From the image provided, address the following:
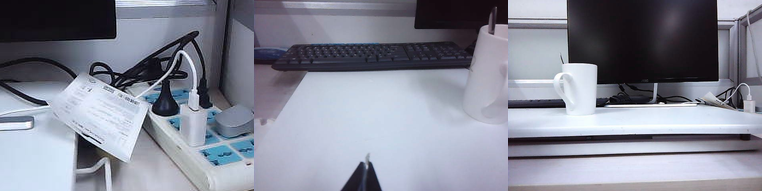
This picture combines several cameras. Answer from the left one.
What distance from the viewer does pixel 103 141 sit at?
0.412 m

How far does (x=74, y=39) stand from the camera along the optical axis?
1.496ft

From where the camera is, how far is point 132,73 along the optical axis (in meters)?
0.622

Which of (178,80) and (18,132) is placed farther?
(178,80)

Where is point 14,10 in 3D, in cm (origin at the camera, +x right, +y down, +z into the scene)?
(-12.4, -9.3, 43.7)

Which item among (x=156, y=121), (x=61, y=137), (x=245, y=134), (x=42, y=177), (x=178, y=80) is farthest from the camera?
(x=178, y=80)

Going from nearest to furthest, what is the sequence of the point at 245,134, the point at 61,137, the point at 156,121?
the point at 61,137, the point at 245,134, the point at 156,121

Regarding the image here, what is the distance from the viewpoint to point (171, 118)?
1.657 feet

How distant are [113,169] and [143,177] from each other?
40 mm

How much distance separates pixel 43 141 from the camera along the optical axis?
407 millimetres

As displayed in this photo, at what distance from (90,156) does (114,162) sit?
1.28 inches

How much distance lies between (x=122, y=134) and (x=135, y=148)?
0.075 metres

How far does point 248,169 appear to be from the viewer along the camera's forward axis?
402 mm

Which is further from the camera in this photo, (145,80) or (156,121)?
(145,80)

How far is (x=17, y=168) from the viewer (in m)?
0.359

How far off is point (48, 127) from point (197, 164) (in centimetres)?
17.0

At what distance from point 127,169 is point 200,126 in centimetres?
10.2

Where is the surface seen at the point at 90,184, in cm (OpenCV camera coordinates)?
(-4.0, 9.9, 42.7)

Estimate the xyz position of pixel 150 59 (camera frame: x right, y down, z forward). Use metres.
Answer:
(0.038, -0.057, 0.626)

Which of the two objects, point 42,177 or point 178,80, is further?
point 178,80

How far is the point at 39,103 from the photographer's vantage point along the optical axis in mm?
491

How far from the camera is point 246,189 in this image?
1.329ft

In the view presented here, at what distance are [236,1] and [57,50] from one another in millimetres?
280
